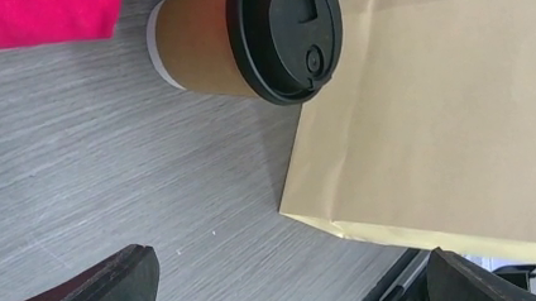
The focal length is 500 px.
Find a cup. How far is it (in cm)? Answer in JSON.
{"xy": [254, 32], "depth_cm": 25.1}
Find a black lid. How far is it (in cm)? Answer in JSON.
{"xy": [285, 25], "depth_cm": 25.8}
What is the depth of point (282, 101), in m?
0.281
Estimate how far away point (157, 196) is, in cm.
32.6
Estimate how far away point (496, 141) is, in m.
0.335
